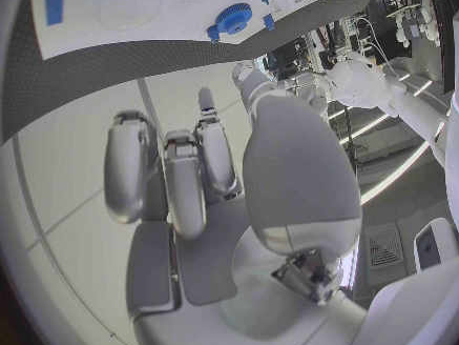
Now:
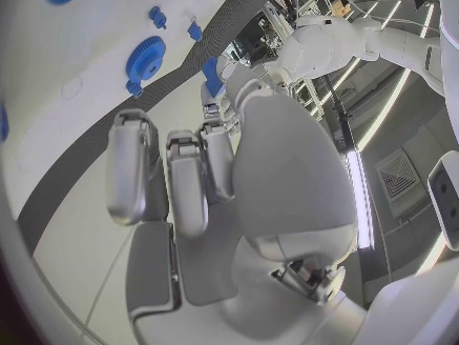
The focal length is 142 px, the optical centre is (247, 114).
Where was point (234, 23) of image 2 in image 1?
[287, 34]
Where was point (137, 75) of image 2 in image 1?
[224, 26]
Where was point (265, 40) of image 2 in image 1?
[297, 64]
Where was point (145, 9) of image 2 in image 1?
out of view
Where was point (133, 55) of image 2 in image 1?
[231, 8]
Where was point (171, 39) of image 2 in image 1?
[252, 16]
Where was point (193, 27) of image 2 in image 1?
[269, 17]
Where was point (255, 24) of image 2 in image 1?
[292, 47]
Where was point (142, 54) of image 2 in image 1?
[237, 12]
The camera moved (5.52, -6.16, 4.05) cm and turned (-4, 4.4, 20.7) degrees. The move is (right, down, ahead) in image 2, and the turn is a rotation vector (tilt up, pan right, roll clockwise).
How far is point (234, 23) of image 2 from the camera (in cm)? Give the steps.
Same point in image 1: (287, 34)
Lens distortion: too large to triangulate
Estimated depth ≈ 44.0 cm
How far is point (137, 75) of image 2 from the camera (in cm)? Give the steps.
Same point in image 1: (224, 26)
Lens distortion: too large to triangulate
Estimated depth ≈ 15.1 cm
